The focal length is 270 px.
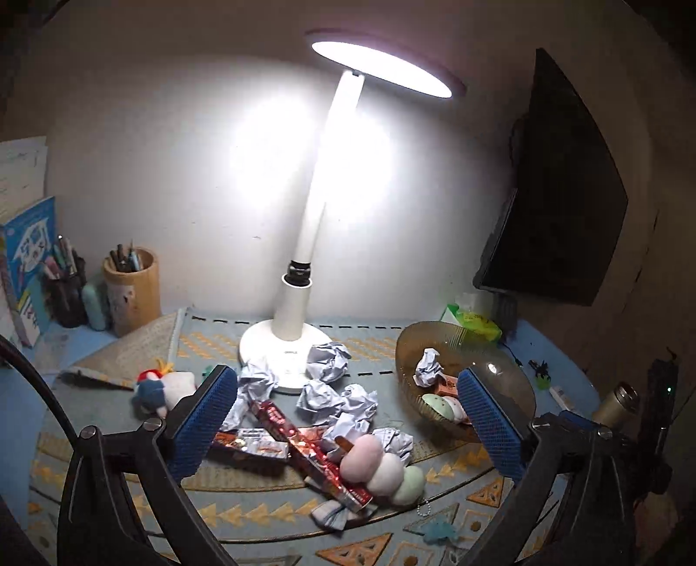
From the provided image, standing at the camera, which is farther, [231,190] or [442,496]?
[231,190]

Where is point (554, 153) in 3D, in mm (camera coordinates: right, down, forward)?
(425, -278, 365)

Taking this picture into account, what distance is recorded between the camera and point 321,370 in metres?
0.345

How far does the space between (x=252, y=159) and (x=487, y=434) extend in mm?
407

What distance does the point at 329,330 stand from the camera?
508 millimetres

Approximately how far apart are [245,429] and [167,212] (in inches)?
12.94

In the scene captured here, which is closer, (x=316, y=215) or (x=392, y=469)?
(x=392, y=469)

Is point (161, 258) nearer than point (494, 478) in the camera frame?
No

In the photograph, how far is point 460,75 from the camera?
13.56 inches

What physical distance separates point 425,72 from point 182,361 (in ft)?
1.540

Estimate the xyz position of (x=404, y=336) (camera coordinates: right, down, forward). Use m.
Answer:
(0.098, 0.076, 0.433)

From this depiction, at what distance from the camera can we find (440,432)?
1.123 ft

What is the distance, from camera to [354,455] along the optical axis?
22.2 centimetres

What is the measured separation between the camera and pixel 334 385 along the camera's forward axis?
385 millimetres

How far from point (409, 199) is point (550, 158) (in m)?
0.327

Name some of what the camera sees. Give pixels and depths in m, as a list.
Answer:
- lit white desk lamp (300, 304): 0.398 m
- small doll (165, 387): 0.243 m

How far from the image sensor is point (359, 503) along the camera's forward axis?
19.8 cm

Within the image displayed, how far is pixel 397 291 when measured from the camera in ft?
1.806
